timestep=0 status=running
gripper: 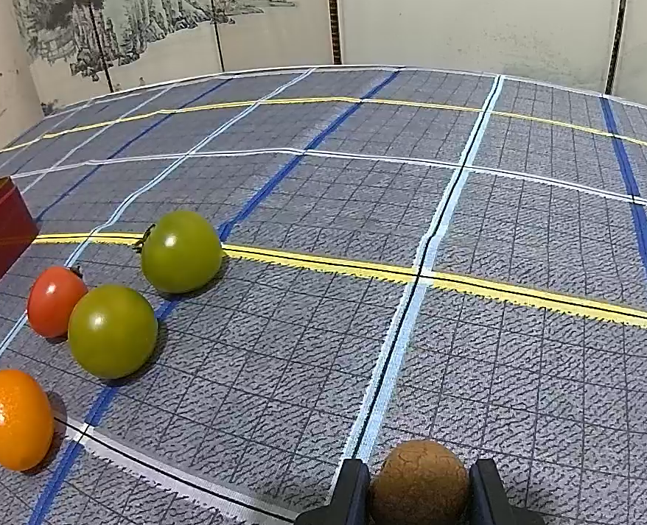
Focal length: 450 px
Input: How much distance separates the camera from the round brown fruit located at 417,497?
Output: About 94 millimetres.
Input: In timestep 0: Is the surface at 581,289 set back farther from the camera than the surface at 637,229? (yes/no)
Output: No.
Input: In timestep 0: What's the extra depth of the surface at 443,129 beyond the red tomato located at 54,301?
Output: About 126 millimetres.
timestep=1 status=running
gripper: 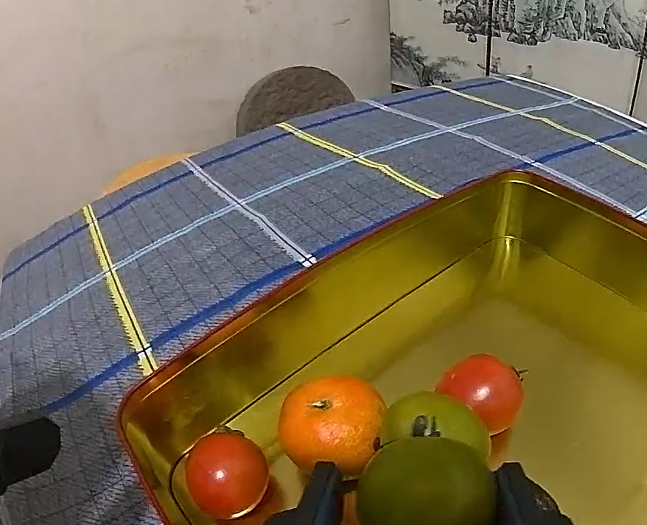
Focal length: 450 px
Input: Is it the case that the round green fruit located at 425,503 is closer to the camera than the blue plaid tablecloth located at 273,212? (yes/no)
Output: Yes.
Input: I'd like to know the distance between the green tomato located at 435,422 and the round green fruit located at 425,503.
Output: About 34 millimetres.
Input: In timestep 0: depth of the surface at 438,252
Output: About 196 millimetres.
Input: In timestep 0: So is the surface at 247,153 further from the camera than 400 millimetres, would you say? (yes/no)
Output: No.
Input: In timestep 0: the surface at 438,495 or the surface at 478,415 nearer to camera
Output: The surface at 438,495.
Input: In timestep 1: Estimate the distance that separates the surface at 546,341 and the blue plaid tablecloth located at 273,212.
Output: About 205 millimetres.
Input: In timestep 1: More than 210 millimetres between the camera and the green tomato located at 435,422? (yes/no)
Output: No.
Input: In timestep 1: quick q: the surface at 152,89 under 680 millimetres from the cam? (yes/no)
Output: No.
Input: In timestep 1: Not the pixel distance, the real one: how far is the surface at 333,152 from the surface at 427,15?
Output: About 1302 millimetres.
